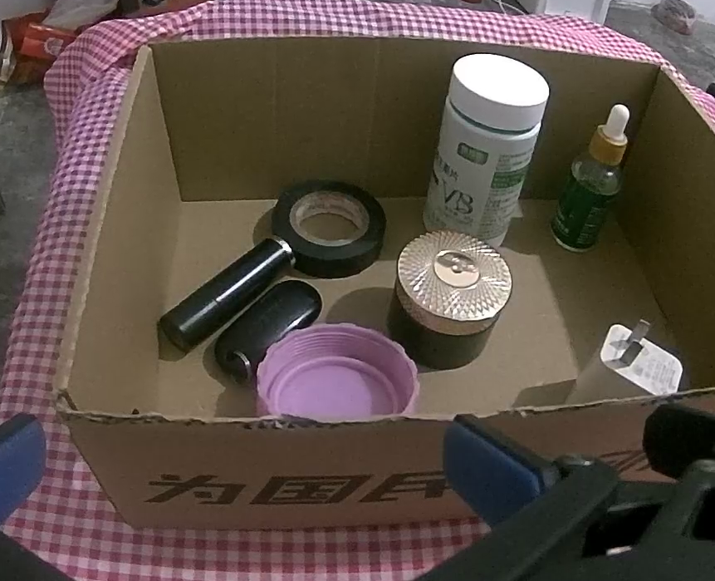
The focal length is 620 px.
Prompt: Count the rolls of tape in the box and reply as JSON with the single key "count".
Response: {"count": 1}

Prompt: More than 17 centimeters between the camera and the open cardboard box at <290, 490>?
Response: Yes.

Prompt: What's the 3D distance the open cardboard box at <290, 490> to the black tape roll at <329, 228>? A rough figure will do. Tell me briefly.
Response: It's about 19 centimeters.

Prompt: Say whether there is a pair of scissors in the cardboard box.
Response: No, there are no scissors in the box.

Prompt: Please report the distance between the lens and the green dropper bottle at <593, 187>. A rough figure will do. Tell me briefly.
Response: Close to 35 centimeters.

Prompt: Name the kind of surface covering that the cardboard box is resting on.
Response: A red and white checkered cloth

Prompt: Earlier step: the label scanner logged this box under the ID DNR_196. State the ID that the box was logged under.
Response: DNR_196

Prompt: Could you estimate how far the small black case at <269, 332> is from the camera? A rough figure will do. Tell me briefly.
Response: Roughly 30 centimeters.

